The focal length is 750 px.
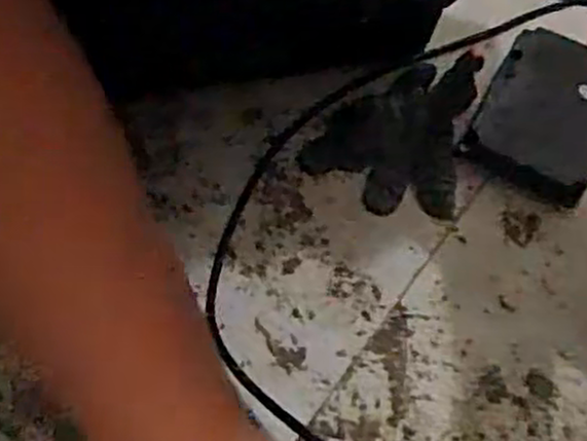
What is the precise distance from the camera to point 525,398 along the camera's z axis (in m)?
0.551

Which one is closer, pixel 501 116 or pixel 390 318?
pixel 390 318

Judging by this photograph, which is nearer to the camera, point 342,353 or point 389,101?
point 342,353

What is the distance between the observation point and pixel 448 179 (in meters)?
0.622

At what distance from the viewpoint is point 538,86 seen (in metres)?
0.656

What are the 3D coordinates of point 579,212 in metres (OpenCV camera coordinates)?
(0.216, -0.009, 0.614)

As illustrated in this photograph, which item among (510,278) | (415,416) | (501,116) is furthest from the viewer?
(501,116)

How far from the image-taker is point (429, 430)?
535 millimetres

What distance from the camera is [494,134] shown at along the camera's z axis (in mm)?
647

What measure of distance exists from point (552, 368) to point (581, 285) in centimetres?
7.0

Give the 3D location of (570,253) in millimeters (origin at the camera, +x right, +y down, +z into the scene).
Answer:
(205, 22, 604)

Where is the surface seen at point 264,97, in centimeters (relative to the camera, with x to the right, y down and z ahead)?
(-2.5, -10.5, 63.1)

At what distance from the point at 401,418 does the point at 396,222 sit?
0.146 metres

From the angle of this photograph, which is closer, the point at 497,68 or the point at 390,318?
the point at 390,318

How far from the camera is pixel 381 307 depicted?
1.862ft

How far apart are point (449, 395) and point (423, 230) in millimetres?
123

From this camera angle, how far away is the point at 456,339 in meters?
0.563

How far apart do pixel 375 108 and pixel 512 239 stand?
0.146m

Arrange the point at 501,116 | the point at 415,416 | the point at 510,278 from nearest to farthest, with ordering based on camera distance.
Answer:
the point at 415,416 < the point at 510,278 < the point at 501,116

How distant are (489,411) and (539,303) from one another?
0.091 m

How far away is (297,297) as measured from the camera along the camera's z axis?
560 millimetres

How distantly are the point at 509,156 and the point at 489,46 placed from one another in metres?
0.109

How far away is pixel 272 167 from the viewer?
0.613m
